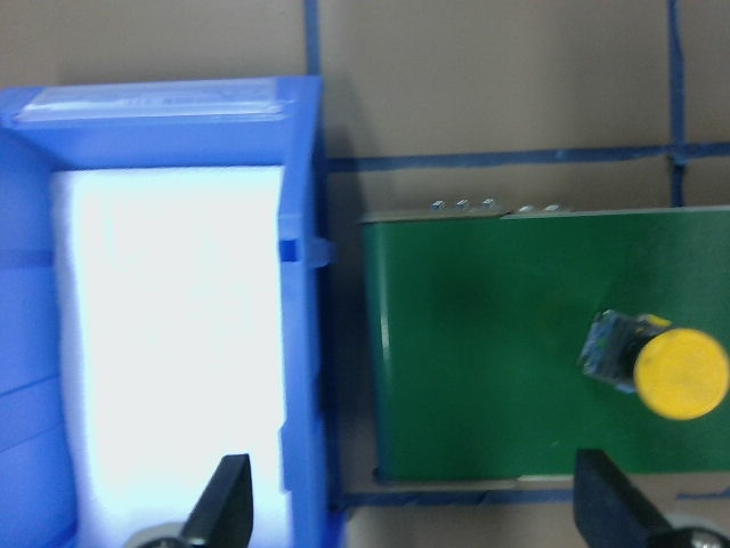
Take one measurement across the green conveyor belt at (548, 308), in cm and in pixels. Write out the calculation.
True span ≈ 14.5 cm
Endpoints: (546, 214), (554, 472)
Span in pixels = √((554 − 546)² + (472 − 214)²) = 258 px
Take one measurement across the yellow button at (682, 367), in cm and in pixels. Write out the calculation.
True span ≈ 4.0 cm
Endpoints: (682, 329), (682, 419)
Span in pixels = 419 − 329 = 90 px
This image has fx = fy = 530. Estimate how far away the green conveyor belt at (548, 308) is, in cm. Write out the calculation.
Depth = focal length × true span ÷ span in pixels = 530 × 14.5 ÷ 258 = 29.8 cm
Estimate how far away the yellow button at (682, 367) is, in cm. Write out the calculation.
Depth = focal length × true span ÷ span in pixels = 530 × 4.0 ÷ 90 = 23.6 cm
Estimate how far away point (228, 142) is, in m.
0.324
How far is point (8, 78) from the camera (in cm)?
37.9
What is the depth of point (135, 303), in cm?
34.8
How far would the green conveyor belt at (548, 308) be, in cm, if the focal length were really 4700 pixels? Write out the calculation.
Depth = focal length × true span ÷ span in pixels = 4700 × 14.5 ÷ 258 = 264.1 cm
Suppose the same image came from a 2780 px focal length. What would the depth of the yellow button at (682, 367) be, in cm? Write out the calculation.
Depth = focal length × true span ÷ span in pixels = 2780 × 4.0 ÷ 90 = 123.6 cm
